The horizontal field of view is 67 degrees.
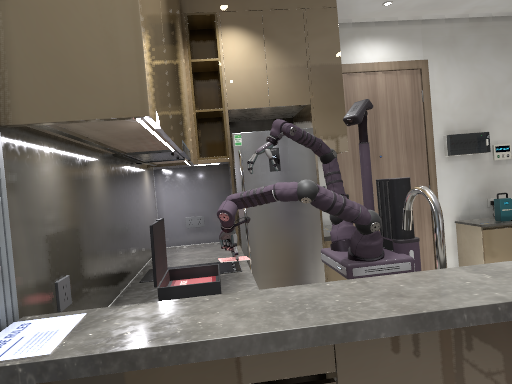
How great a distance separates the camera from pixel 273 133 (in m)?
2.029

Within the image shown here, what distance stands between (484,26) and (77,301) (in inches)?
164.83

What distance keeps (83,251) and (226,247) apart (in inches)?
26.72

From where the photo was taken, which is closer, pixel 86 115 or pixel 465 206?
pixel 86 115

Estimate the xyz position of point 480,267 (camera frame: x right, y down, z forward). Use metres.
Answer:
(0.554, 0.186, 0.956)

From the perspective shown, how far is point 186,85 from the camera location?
8.917 feet

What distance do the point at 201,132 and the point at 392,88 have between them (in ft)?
6.149

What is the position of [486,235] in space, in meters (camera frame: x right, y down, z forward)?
(1.985, 0.375, 3.338)

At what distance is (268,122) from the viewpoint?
3506mm

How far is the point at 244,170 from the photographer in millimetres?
2769

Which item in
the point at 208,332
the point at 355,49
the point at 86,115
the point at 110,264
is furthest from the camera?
the point at 355,49

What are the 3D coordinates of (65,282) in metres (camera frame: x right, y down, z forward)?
(-0.549, 0.261, 1.118)

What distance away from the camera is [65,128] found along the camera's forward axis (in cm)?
105.6

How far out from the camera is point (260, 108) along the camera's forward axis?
296.2 cm

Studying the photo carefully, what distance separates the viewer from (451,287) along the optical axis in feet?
2.683

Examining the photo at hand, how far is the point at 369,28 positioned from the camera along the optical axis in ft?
11.795

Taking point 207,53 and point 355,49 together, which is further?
point 355,49

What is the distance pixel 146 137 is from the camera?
1.362m

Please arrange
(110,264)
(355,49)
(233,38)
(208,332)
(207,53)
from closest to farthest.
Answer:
(208,332) → (110,264) → (233,38) → (207,53) → (355,49)

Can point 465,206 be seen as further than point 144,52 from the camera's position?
Yes

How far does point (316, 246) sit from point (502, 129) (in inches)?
93.29

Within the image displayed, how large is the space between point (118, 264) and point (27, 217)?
2.769 ft

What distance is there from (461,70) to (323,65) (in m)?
1.687
